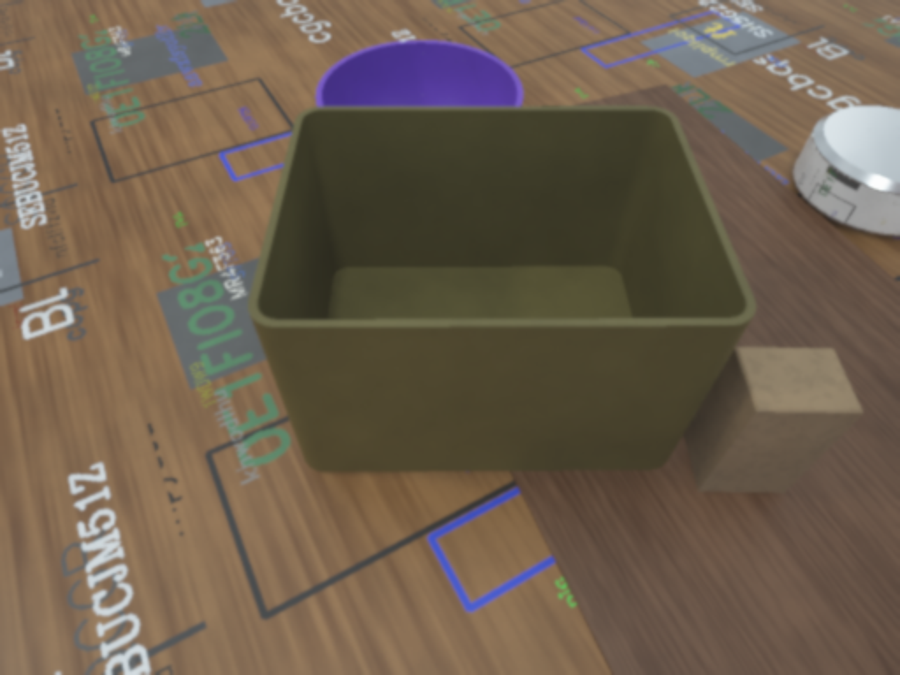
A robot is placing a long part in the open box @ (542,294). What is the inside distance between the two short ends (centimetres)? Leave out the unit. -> 15.2
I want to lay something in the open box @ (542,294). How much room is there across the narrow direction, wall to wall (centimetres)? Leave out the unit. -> 11.5
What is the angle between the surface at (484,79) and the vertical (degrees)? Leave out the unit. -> 6
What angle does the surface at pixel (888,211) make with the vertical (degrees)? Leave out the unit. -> 0
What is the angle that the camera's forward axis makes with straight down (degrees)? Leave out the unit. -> 39
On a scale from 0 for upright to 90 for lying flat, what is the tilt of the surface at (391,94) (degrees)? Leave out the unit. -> 21
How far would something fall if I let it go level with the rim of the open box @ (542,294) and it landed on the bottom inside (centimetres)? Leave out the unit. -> 9.2
